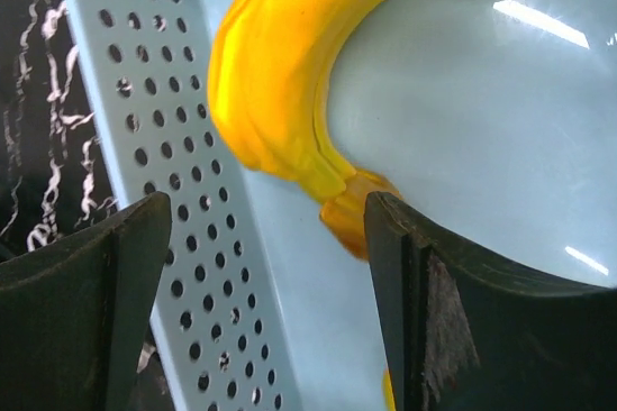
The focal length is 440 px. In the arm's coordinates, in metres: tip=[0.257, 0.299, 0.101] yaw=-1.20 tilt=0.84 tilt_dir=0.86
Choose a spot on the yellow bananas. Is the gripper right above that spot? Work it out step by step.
Yellow bananas: pixel (280, 66)
Where the gripper would land: (309, 179)
Gap right in the image ≈ -0.004 m
Gap up in the image ≈ 0.045 m
Image right, in the arm's axes = (cos(yaw), sin(yaw)) = (cos(-1.20), sin(-1.20)) = (0.362, -0.932)
Image up, in the arm's axes = (-sin(yaw), cos(yaw)) = (0.932, 0.362)
Move = gap right × image right + gap up × image up = -0.004 × (0.362, -0.932) + 0.045 × (0.932, 0.362) = (0.040, 0.020) m
Goal = tip + move = (0.257, 0.299) + (0.040, 0.020) = (0.297, 0.319) m
Distance to move = √(0.040² + 0.020²) = 0.045 m
Lined up (within 0.02 m)? 0.045 ≥ 0.02, so no
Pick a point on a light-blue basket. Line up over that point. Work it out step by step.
Light-blue basket: pixel (156, 45)
Where the gripper would land: (309, 179)
Gap right in the image ≈ -0.077 m
Gap up in the image ≈ 0.055 m
Image right, in the arm's axes = (cos(yaw), sin(yaw)) = (cos(-1.20), sin(-1.20)) = (0.362, -0.932)
Image up, in the arm's axes = (-sin(yaw), cos(yaw)) = (0.932, 0.362)
Move = gap right × image right + gap up × image up = -0.077 × (0.362, -0.932) + 0.055 × (0.932, 0.362) = (0.023, 0.092) m
Goal = tip + move = (0.257, 0.299) + (0.023, 0.092) = (0.280, 0.391) m
Distance to move = √(0.023² + 0.092²) = 0.095 m
Lined up before moving (within 0.02 m)? 0.095 ≥ 0.02, so no
